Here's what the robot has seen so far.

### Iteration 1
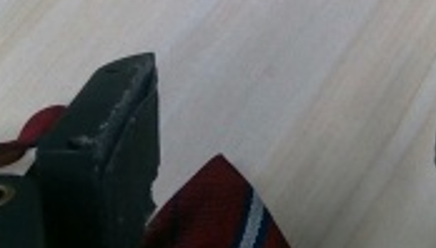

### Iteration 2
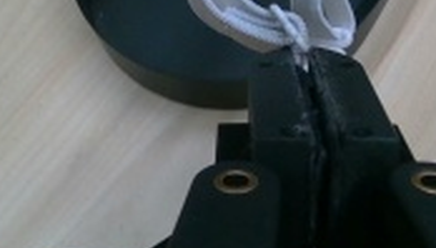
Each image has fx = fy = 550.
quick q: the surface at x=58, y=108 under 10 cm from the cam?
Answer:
no
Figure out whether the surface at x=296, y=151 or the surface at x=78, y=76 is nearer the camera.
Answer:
the surface at x=296, y=151
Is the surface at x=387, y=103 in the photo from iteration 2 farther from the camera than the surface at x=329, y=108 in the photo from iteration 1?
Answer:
yes
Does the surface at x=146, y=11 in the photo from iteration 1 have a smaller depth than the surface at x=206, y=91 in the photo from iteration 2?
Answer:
yes
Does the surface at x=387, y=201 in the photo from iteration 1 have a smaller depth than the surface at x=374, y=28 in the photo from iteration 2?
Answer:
yes
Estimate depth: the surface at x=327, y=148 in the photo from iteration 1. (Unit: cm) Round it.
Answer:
roughly 14 cm
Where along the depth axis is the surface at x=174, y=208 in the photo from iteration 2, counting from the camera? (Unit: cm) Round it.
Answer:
roughly 23 cm
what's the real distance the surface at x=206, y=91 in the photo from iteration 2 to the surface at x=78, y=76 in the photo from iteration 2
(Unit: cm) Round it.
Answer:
roughly 7 cm
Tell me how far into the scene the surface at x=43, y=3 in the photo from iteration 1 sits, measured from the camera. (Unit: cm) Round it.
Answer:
roughly 17 cm
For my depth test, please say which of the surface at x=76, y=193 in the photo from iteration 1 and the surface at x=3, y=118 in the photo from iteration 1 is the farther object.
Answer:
the surface at x=3, y=118 in the photo from iteration 1
